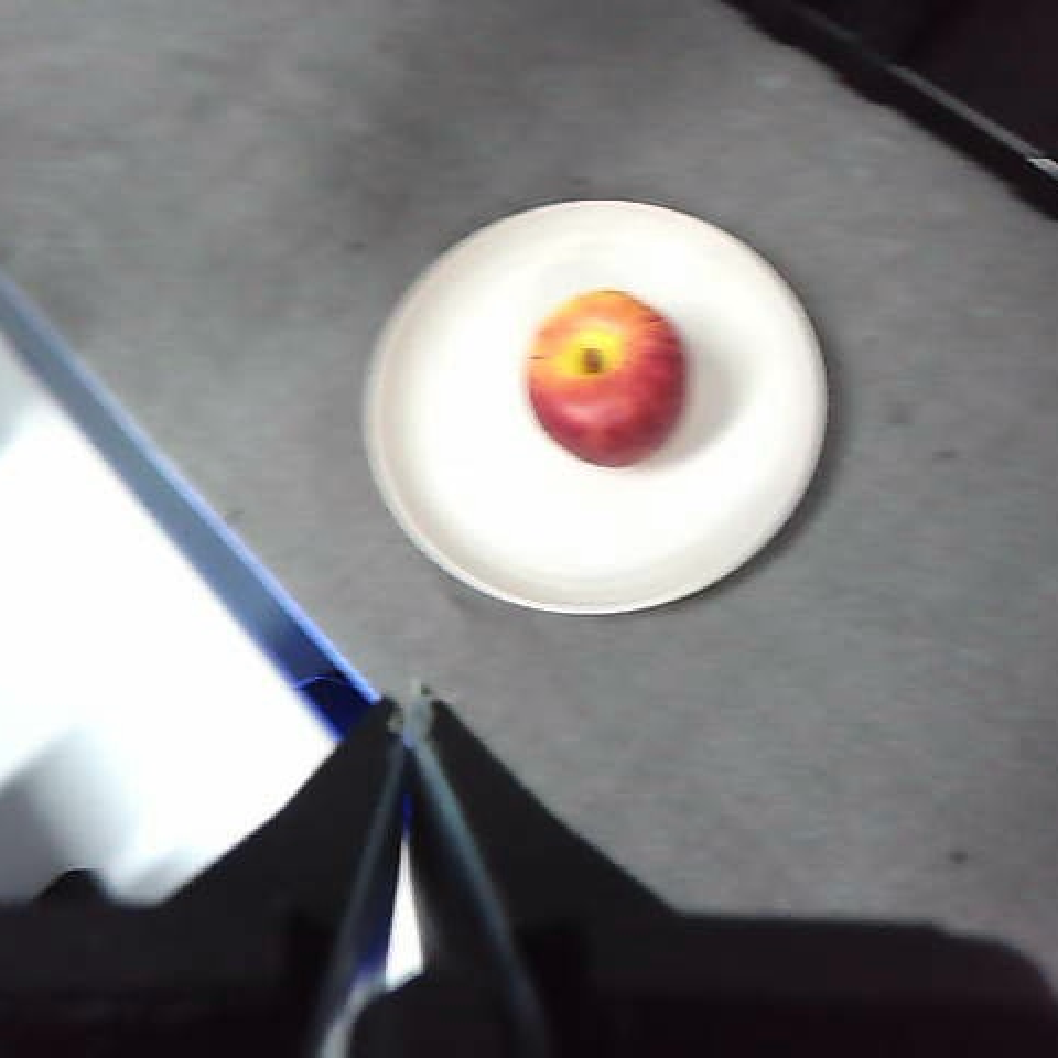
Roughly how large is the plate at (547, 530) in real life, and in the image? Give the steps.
Actual size ≈ 20.5 cm
Opposite edges: (366, 406), (825, 406)
Size in pixels = 825 - 366 = 459 px
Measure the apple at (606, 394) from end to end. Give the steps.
Actual size ≈ 7.4 cm
Opposite edges: (606, 289), (606, 466)
Size in pixels = 466 - 289 = 177 px
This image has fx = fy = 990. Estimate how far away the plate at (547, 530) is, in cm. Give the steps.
Distance from the camera = focal length × actual size / size in pixels = 990 × 20.5 / 459 = 44.2 cm
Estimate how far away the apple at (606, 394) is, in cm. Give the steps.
Distance from the camera = focal length × actual size / size in pixels = 990 × 7.4 / 177 = 41.4 cm
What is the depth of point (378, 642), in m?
0.46
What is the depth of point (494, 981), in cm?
8.0
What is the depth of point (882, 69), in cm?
46.6
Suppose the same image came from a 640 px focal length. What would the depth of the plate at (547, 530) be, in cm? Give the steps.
Distance from the camera = focal length × actual size / size in pixels = 640 × 20.5 / 459 = 28.6 cm
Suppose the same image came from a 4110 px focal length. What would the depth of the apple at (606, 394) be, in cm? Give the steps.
Distance from the camera = focal length × actual size / size in pixels = 4110 × 7.4 / 177 = 171.8 cm
